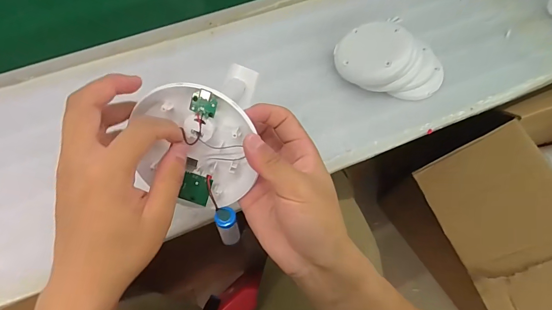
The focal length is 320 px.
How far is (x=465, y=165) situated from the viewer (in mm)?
533

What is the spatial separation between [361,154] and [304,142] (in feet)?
0.694

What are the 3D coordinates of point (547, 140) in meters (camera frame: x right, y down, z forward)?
(0.688, -0.037, 0.819)

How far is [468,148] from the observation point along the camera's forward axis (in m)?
0.536

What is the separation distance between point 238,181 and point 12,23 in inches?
22.57

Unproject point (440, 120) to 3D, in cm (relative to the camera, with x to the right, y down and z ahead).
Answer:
(24.3, -5.1, 47.7)

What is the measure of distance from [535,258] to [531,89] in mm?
261

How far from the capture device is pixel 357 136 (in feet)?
1.527

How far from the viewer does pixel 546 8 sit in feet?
1.832

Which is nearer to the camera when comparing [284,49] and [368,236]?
[284,49]

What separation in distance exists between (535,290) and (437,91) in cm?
31.0

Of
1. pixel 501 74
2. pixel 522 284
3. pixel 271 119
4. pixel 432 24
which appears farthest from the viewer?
pixel 432 24

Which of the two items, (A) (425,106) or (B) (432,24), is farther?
(B) (432,24)

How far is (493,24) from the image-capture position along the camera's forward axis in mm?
570

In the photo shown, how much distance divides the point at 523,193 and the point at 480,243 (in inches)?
3.80

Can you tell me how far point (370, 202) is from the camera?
3.933ft

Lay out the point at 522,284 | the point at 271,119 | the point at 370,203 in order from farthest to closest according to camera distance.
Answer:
the point at 370,203 > the point at 522,284 > the point at 271,119

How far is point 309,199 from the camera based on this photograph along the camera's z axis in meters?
0.230

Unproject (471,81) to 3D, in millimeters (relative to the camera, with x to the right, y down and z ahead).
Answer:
(299, -112, 495)

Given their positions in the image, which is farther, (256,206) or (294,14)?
(294,14)

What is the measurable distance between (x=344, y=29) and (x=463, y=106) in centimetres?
21.7

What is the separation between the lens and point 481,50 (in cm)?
52.3

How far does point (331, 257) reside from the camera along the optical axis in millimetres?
240
